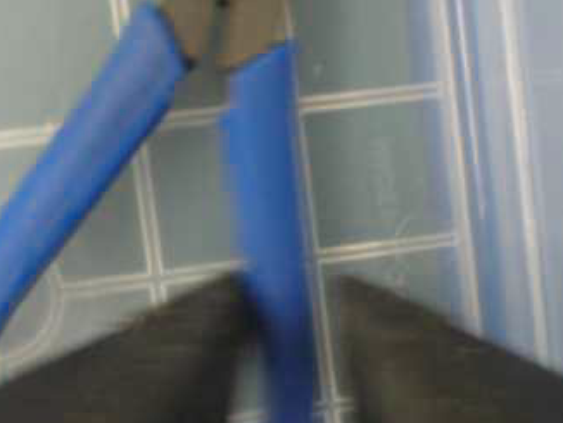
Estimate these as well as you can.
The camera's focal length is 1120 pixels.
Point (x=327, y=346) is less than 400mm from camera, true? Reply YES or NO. YES
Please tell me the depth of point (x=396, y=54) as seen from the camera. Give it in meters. 0.181m
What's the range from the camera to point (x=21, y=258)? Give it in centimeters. 15.3cm
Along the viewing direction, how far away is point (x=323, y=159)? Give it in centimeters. 18.1cm
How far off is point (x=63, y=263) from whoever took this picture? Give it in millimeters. 180mm
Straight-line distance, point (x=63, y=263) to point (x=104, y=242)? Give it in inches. 0.3in
